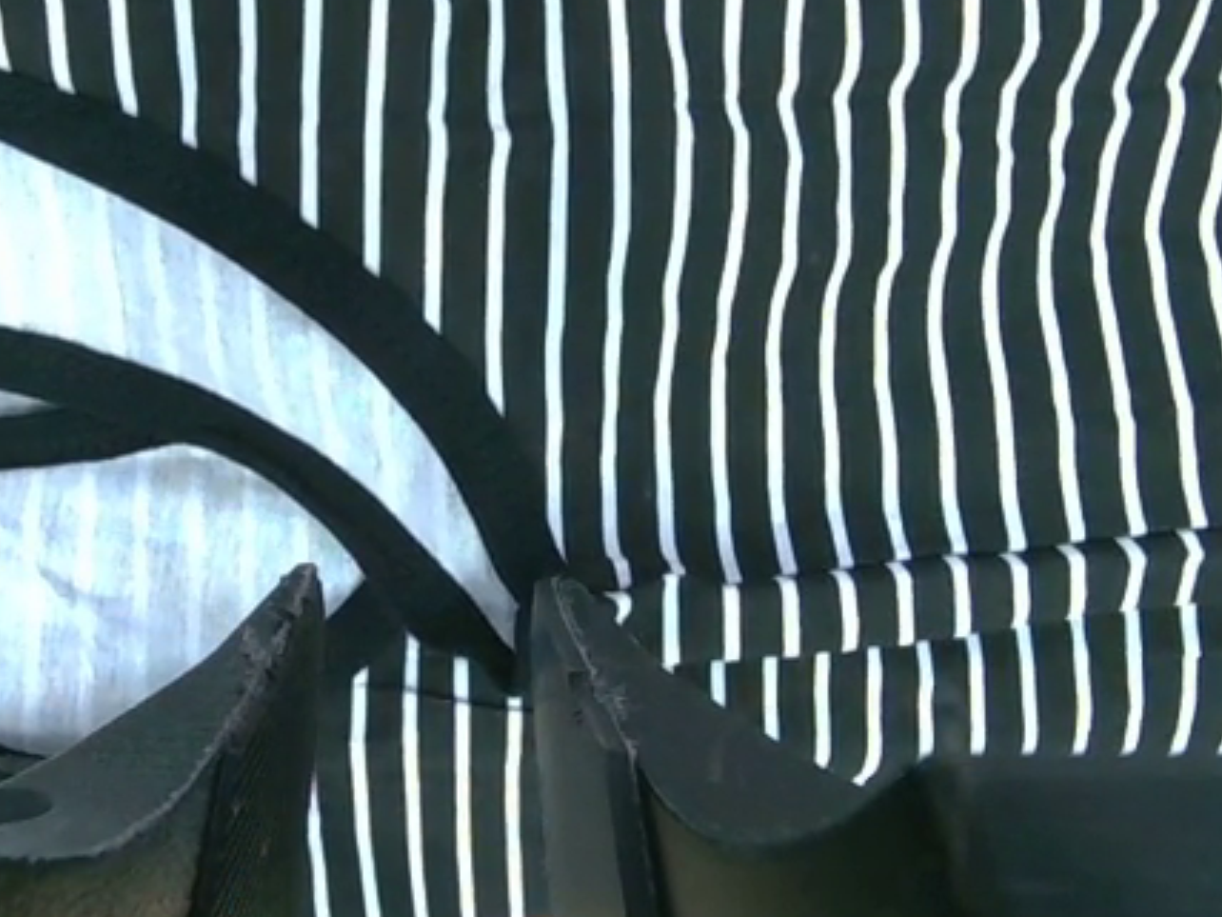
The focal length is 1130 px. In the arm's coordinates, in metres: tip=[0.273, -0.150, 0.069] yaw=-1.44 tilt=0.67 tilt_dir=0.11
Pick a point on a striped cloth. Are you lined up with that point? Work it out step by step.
Striped cloth: at (892, 241)
Going straight down, the gripper lands at: (432, 518)
Gap right in the image ≈ 0.077 m
Gap up in the image ≈ 0.046 m
Image right, in the arm's axes = (cos(yaw), sin(yaw)) = (cos(-1.44), sin(-1.44)) = (0.130, -0.991)
Image up, in the arm's axes = (-sin(yaw), cos(yaw)) = (0.991, 0.130)
Move = gap right · image right + gap up · image up = 0.077 · (0.130, -0.991) + 0.046 · (0.991, 0.130) = (0.056, -0.070) m
Target = tip + move = (0.273, -0.150) + (0.056, -0.070) = (0.329, -0.220) m
Length of the move = √(0.056² + (-0.070)²) = 0.090 m
Lined up (within 0.02 m)? 0.090 ≥ 0.02, so no
